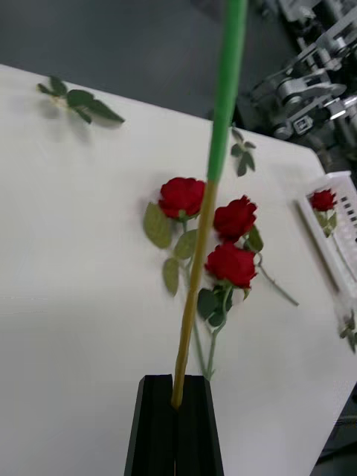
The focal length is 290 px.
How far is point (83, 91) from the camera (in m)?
0.452
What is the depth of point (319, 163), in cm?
120.9
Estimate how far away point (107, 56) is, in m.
1.809
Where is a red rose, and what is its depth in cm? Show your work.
Location: (189, 195)
Edges: (178, 217), (184, 179)
Apparent span = √((184 - 178)² + (217 - 179)²) = 38 px
True span ≈ 5.9 cm
Distance from the camera = focal length · true span / apparent span = 290 · 5.9 / 38 = 45.0 cm
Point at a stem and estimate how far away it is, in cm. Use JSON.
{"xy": [219, 329], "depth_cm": 46.4}
